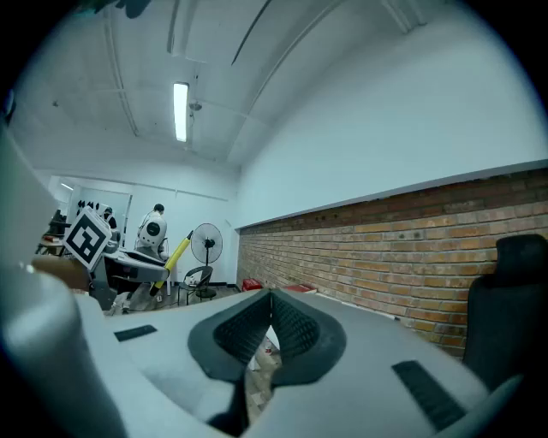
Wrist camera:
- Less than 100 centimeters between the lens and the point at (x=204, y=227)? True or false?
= False
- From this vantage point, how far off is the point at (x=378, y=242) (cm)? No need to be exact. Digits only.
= 64
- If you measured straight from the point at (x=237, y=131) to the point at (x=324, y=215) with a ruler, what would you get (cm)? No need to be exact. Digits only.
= 231
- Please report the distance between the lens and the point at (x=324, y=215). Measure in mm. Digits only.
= 1021
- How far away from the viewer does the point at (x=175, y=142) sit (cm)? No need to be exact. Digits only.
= 229
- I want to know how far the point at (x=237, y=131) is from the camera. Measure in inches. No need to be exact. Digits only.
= 84
